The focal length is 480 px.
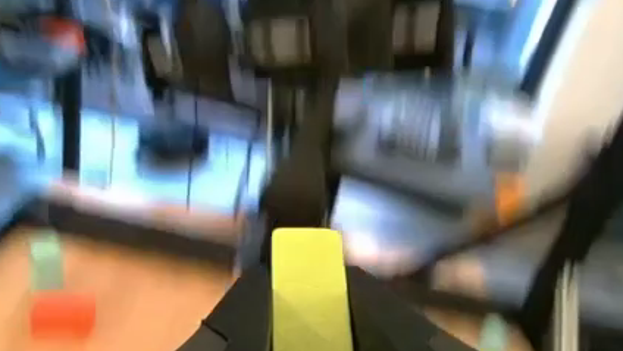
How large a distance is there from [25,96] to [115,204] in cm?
289.6

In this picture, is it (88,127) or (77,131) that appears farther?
(88,127)

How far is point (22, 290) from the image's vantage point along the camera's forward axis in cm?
51.2

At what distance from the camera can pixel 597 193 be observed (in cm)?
60.3

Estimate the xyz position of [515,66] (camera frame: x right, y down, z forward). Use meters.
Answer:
(1.410, -0.755, 3.523)

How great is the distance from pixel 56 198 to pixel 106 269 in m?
0.174

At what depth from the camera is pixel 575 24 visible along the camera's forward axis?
125.08 inches

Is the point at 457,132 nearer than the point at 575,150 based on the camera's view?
Yes

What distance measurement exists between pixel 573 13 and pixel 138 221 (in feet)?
10.999

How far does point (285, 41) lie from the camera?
29.6 centimetres

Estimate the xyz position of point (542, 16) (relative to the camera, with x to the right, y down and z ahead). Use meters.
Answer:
(1.522, -1.048, 3.375)

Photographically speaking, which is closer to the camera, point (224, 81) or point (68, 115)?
point (224, 81)

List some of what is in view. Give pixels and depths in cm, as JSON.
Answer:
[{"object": "teal block", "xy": [47, 257], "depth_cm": 49.8}, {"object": "red block", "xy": [62, 316], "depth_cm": 46.4}]

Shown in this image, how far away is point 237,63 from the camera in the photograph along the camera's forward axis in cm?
29.5

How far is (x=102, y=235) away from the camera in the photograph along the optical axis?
63.4 centimetres

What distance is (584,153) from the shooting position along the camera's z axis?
3291mm

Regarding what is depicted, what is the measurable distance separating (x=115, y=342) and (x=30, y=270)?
16.2 cm

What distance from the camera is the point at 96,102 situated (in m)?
3.077
